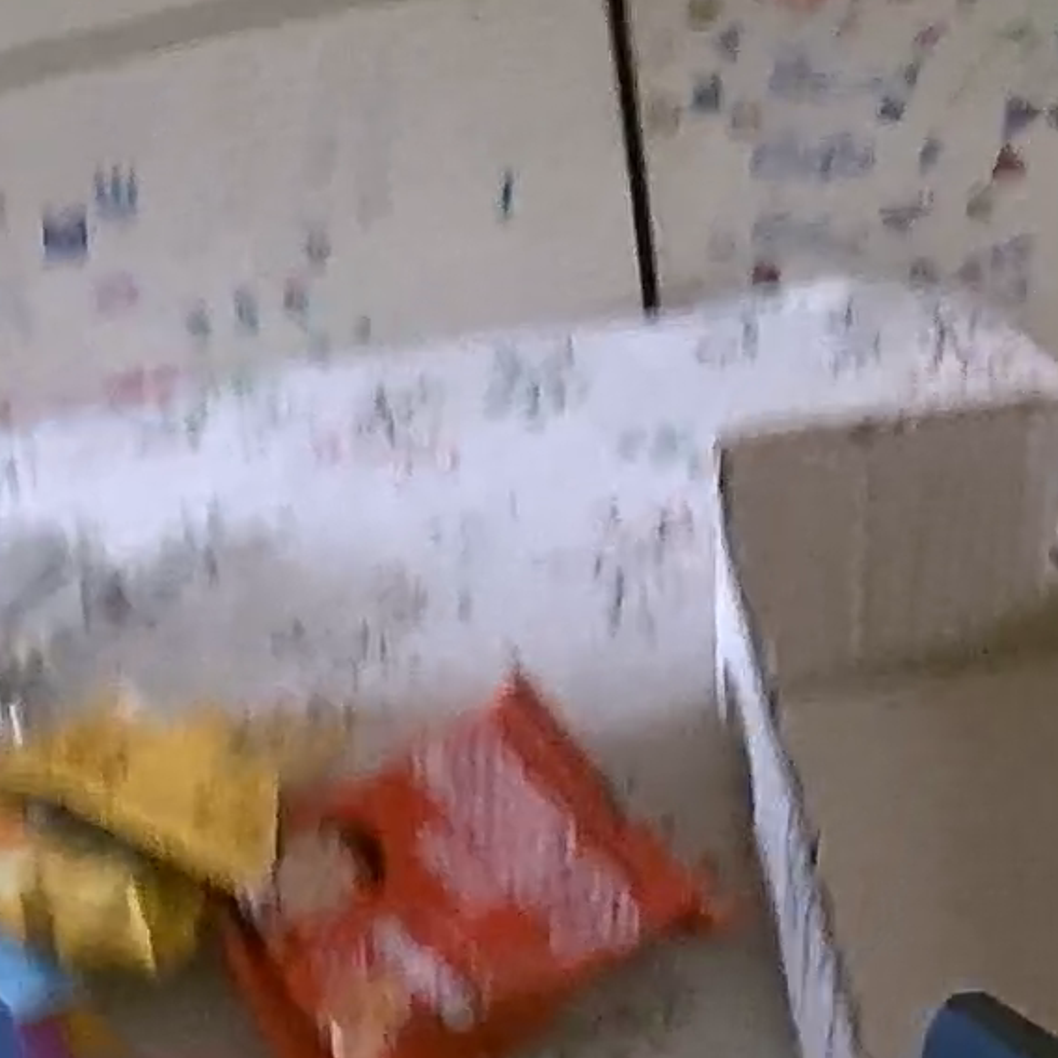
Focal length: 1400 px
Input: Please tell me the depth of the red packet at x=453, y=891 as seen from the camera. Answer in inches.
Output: 11.7 inches
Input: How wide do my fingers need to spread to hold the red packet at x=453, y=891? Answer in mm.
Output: 92 millimetres
